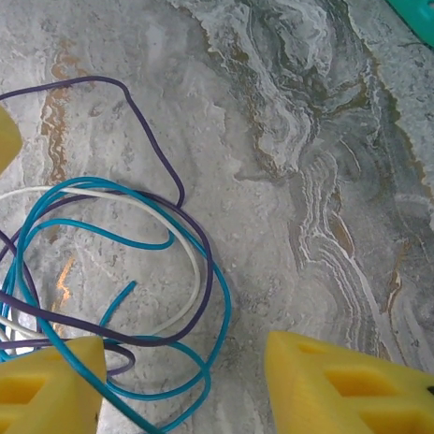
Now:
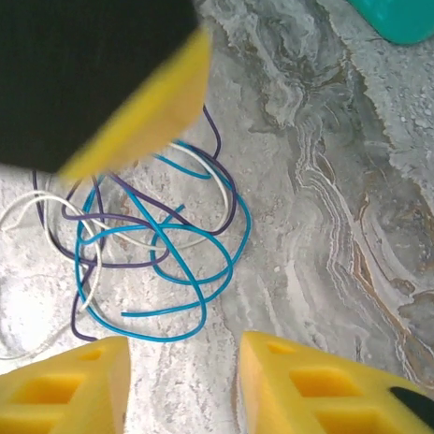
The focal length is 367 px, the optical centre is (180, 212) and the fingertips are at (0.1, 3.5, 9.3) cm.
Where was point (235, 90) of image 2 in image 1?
[216, 116]
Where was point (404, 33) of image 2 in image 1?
out of view
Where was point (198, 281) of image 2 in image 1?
[163, 394]
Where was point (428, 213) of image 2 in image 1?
out of view
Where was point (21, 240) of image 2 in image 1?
out of view
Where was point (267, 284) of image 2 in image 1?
[257, 405]
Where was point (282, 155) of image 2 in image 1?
[282, 214]
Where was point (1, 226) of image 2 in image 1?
out of view
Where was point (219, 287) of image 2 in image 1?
[190, 406]
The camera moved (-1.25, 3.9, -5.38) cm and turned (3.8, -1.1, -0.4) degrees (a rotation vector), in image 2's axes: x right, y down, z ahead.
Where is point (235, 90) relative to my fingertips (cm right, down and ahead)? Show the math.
In image 1: (216, 116)
Lens distortion: small
Corrected for the turn = (216, 116) rotated by (-3.8, 1.1, 0.4) degrees = (223, 142)
Disparity in y = 142 - 90 = 52 px
Pixels from centre = 142 - 212 = -70 px
Depth = (focal length × move down - pixels from centre × move ahead) / disparity = (367 × 3.9 - (-70) × (-5.38)) / 52 = (1431.3 - 376.6) / 52 = 1054.7 / 52 = 20.3 cm
Right of the camera = (x - centre x) × depth / focal length = (235 - 180) × 20.3 / 367 = 3.0 cm
Down from the camera = (y - centre y) × depth / focal length = (90 - 212) × 20.3 / 367 = -6.7 cm
From the fingertips = (right, down, depth) - fingertips = (3.0, -6.7, 20.3) - (0.1, 3.5, 9.3) = (2.9, -10.2, 11.0) cm
Is that point where the fingertips would close? no
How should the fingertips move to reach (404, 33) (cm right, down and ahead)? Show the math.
In image 1: out of view, so can't triangulate
Estimated depth ≈ 18.4 cm
Right of the camera ≈ 11.4 cm
Down from the camera ≈ -9.1 cm
From the fingertips = (right, down, depth) - fingertips = (11.4, -9.1, 18.4) - (0.1, 3.5, 9.3) = (11.3, -12.6, 9.1) cm
Is that point where the fingertips would close? no
